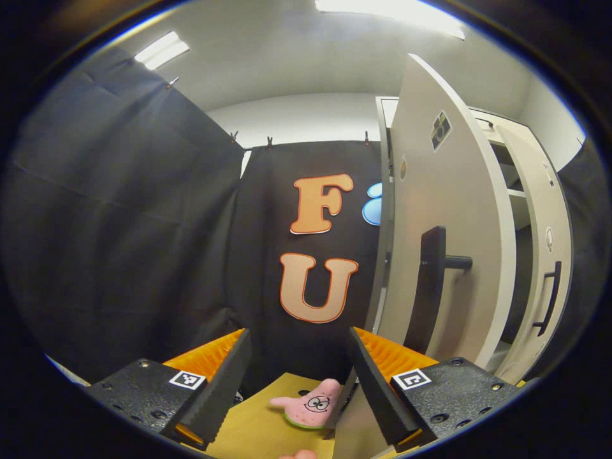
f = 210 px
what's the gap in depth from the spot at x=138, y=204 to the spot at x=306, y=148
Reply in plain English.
50.1cm more distance.
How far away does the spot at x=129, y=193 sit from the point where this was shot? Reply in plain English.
About 43.3cm from the camera.
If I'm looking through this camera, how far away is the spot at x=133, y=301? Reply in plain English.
41.6cm.
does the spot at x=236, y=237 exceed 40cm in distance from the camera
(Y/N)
Y
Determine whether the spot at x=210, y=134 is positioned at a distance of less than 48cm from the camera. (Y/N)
N
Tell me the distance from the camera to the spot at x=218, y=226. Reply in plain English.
84.6cm from the camera.
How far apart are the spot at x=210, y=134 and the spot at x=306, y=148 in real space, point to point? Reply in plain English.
49.0cm
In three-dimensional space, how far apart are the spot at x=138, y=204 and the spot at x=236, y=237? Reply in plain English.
Roughly 47.8cm in a straight line.
